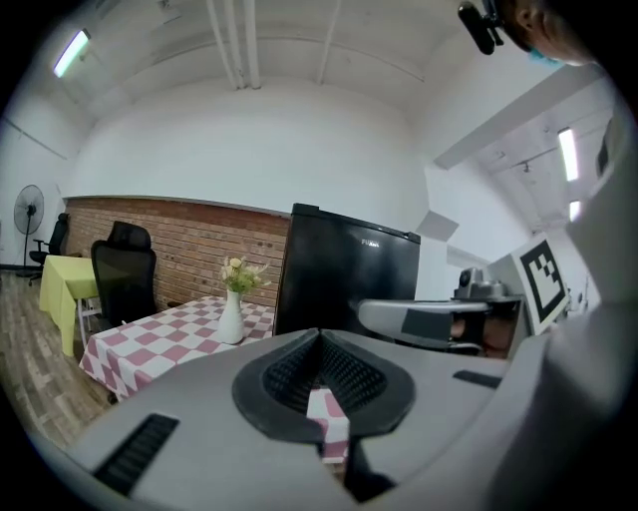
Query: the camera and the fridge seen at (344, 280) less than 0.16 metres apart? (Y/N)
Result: N.
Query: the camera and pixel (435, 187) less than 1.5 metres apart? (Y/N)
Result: Y.
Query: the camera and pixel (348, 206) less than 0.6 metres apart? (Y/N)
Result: N.
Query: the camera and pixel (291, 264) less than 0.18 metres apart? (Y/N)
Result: N.
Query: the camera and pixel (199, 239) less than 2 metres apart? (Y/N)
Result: Y.
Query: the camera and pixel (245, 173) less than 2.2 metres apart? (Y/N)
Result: Y.
